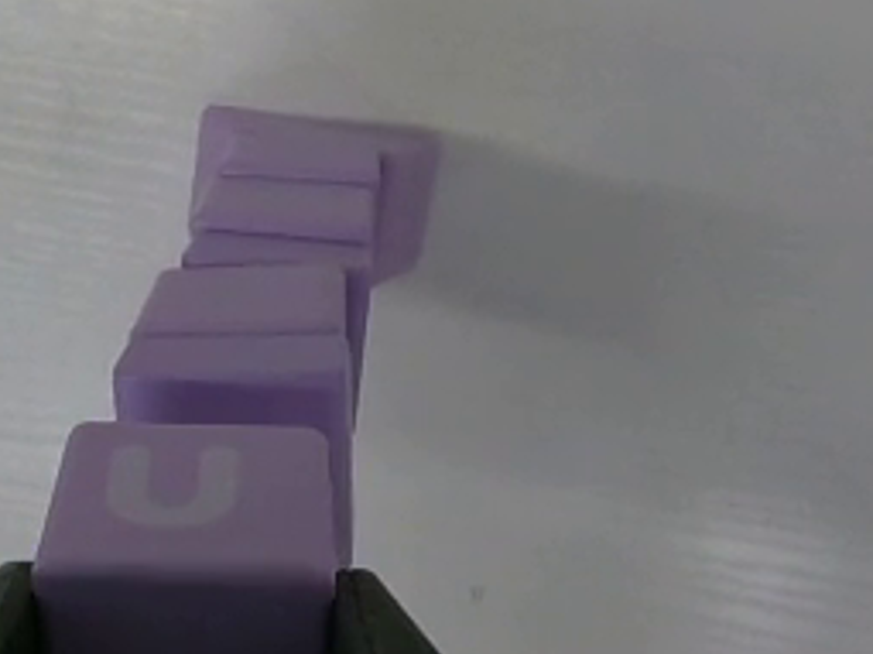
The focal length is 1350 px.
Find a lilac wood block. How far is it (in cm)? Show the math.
Location: (258, 299)
Edge pixels: (152, 297), (344, 297)
Span in pixels = 344 - 152 = 192 px
Actual span: about 2.8 cm
Depth = focal length * actual span / span in pixels = 1350 * 2.8 / 192 = 19.7 cm
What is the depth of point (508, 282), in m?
0.31
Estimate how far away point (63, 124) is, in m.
0.30
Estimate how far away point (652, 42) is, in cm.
28.6
